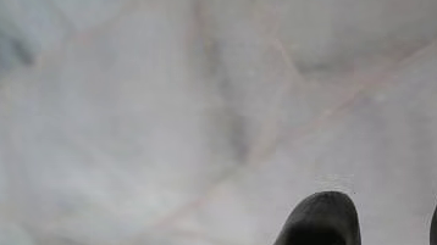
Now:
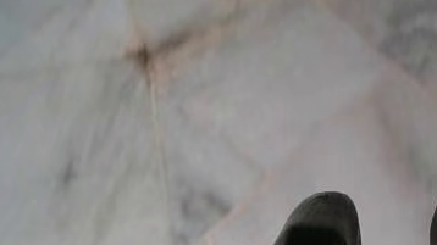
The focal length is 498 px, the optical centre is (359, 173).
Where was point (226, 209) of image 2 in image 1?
[30, 59]
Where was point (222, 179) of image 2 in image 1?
[32, 29]
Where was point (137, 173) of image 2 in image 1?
out of view
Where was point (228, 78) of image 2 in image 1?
out of view
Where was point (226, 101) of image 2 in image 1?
out of view
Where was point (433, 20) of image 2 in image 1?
out of view
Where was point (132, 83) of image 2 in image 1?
out of view
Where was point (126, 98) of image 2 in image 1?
out of view
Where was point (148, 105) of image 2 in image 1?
out of view
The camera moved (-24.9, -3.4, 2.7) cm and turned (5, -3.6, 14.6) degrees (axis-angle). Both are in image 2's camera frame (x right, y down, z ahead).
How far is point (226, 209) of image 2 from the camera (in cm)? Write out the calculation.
In image 1: (30, 59)
Lens distortion: too large to triangulate
Depth: about 69.5 cm
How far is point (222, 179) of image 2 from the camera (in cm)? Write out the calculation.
In image 1: (32, 29)
Lens distortion: too large to triangulate
Depth: about 69.6 cm
